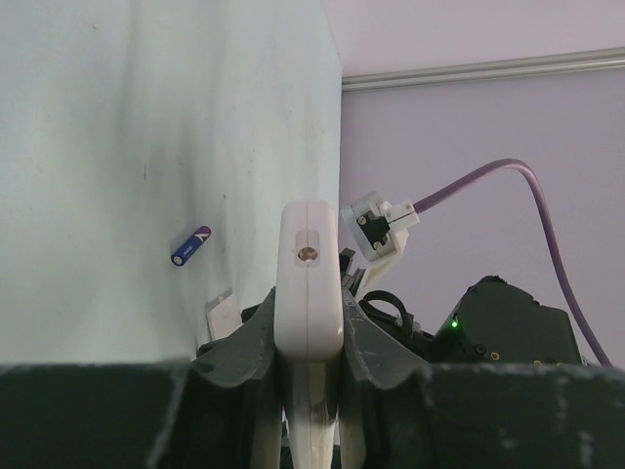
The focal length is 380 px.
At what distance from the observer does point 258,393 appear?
69mm

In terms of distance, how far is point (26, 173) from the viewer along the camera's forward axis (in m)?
0.163

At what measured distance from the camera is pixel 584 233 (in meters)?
0.767

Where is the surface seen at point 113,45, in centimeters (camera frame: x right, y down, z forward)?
(-11.3, -10.7, 21.0)

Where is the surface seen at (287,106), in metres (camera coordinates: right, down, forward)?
(-0.038, -0.173, 0.506)

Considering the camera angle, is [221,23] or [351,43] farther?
[351,43]

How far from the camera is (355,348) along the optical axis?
0.313 ft

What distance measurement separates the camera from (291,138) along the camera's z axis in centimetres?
52.1

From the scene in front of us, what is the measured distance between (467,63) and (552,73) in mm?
184

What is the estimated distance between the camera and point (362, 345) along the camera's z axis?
0.098 metres

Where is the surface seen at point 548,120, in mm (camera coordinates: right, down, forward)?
(504, -253, 819)

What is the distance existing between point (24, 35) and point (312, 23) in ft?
1.785

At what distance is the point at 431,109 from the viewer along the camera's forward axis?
2.934 feet

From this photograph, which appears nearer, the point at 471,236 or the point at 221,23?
the point at 221,23

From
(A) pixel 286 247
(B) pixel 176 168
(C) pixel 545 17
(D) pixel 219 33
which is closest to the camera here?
(A) pixel 286 247

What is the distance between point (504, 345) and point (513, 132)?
780mm

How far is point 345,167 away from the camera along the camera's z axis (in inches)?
36.64

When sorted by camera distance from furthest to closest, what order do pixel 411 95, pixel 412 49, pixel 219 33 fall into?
pixel 411 95 > pixel 412 49 > pixel 219 33

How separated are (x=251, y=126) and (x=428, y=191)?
57.4 centimetres

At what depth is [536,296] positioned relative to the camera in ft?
2.547

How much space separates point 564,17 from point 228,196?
74.2 centimetres

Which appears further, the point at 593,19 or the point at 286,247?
the point at 593,19

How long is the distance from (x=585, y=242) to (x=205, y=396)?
0.914 metres
